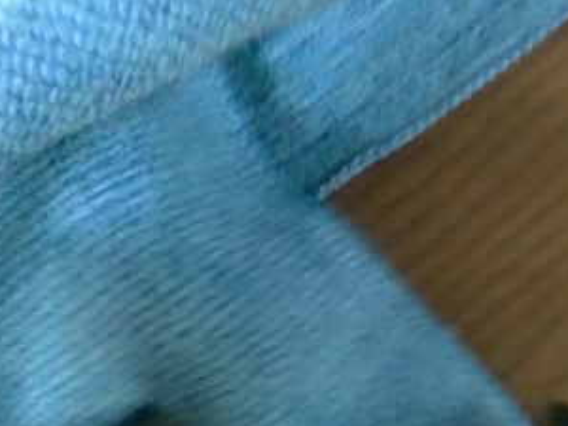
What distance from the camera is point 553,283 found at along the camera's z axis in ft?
0.38

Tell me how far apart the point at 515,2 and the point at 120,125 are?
0.268 ft

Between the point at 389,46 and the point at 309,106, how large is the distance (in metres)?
0.02

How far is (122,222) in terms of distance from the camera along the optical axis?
0.379ft

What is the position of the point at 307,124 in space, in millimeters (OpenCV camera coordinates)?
(5, -17, 120)

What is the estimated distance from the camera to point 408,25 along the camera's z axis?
4.79 inches

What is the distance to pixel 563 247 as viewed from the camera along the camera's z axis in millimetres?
116

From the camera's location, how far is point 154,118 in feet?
0.39

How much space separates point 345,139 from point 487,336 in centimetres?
4.7

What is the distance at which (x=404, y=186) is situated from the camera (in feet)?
0.41

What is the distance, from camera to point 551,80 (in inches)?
4.89

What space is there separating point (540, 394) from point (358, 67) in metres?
0.07

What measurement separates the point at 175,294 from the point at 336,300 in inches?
1.14

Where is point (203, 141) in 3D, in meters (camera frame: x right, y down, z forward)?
(-0.015, -0.013, 0.118)

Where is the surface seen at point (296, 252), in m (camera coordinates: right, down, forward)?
(0.003, 0.007, 0.115)

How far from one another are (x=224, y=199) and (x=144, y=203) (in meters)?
0.01

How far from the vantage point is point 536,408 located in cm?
11.1

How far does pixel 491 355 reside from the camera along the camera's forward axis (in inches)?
4.50
